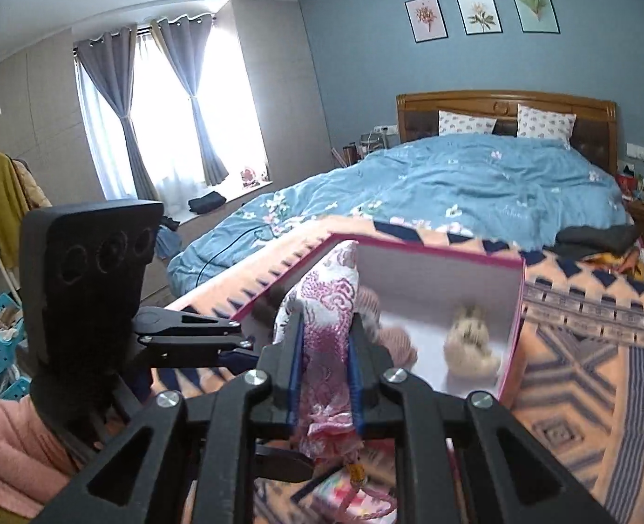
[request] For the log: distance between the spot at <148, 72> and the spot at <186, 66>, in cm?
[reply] 37 centimetres
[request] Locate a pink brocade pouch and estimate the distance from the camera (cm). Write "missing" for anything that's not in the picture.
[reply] <323, 326>, 11 centimetres
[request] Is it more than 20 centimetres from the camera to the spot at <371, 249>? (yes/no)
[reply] yes
